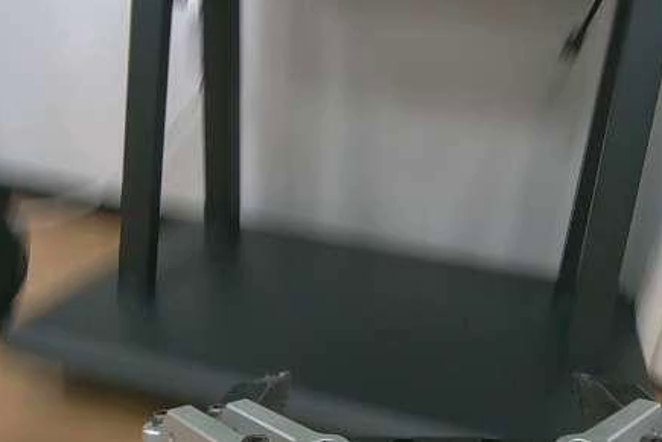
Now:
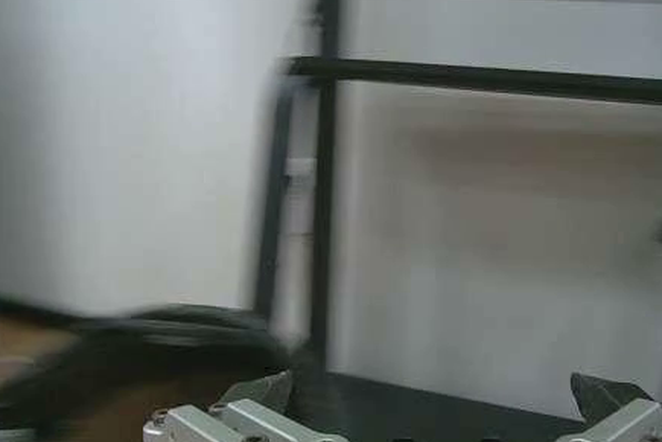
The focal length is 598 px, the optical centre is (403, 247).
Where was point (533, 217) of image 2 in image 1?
[443, 46]
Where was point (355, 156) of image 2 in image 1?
out of view
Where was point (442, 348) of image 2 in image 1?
[351, 189]
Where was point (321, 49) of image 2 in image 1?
out of view
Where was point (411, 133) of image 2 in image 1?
out of view
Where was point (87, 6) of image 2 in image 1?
out of view
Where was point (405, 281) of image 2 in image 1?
[314, 118]
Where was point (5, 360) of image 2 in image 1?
out of view
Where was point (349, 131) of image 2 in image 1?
out of view
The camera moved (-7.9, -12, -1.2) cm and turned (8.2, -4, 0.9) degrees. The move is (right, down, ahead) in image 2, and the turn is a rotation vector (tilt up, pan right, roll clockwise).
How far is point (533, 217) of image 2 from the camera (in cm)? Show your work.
In image 1: (443, 46)
Lens distortion: small
Corrected for the turn = (443, 46) rotated by (-8.2, 4, -0.9) degrees = (481, 136)
Shift in y = 136 - 217 = -81 px
Pixels from centre = 136 - 247 = -111 px
Depth = (focal length · move down - pixels from centre · move ahead) / shift = (598 · (-12) - (-111) · (-1.2)) / (-81) = (-7176 - 133.2) / (-81) = -7309.2 / (-81) = 90.2 cm
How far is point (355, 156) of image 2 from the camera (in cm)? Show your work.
In image 1: out of view, so can't triangulate
Estimated depth ≈ 95.5 cm
